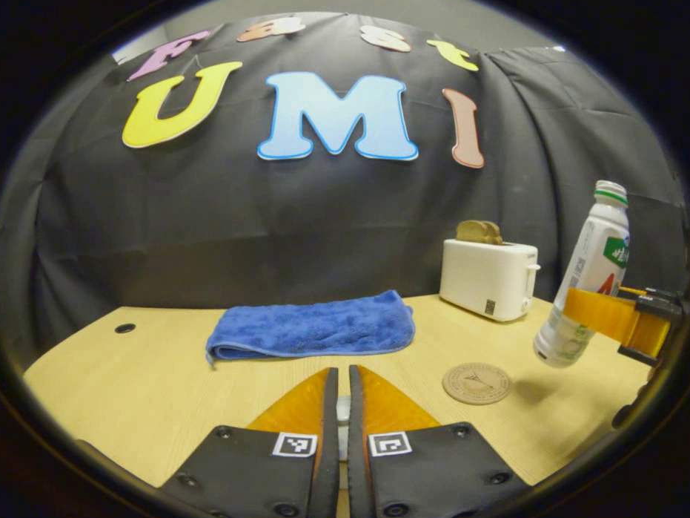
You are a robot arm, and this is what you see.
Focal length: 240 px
how far away is the white toaster at x=489, y=280 from the camera in this shot
Report lengths in inches.
~17.3 inches
For the folded blue towel at x=313, y=328 and the round coaster at x=476, y=384, which is farther from the camera?
the folded blue towel
How much is the distance from the point at x=169, y=394 to the folded blue towel at x=313, y=328? Report lengths in inches.
~10.7 inches
How far away does the point at x=302, y=184 sit from the point where this was shot? Report lengths in inches.
~20.6 inches
Give me the range from the camera to the point at x=169, y=394. Report lengths in inches.
~7.9 inches
Need depth of the point at x=394, y=306 from the camera. Report lengths in inches.
~18.4 inches
does the point at x=464, y=336 sit closer to the lens than the point at x=513, y=196 does
yes
